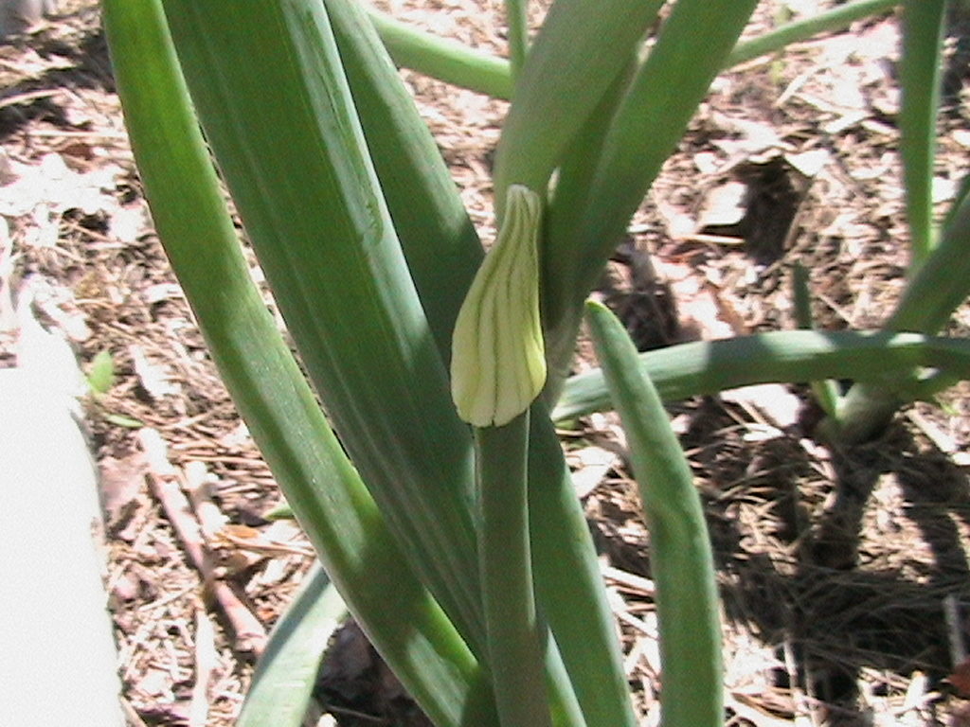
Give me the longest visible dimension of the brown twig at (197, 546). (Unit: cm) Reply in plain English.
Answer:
The estimate for the length of the brown twig at (197, 546) is 8.4 centimetres.
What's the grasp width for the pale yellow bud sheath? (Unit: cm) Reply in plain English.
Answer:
A gripper closing on the pale yellow bud sheath needs an opening of about 1.6 centimetres.
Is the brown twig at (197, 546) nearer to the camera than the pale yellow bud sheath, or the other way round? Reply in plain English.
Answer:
Out of the pale yellow bud sheath and the brown twig at (197, 546), closest to the camera is the pale yellow bud sheath.
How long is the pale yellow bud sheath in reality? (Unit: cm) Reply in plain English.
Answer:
Taking its longest dimension, the pale yellow bud sheath measures about 4.6 centimetres.
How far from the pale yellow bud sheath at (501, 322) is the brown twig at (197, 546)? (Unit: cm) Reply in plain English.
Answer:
Straight-line distance, the brown twig at (197, 546) to the pale yellow bud sheath at (501, 322): 26.9 centimetres.
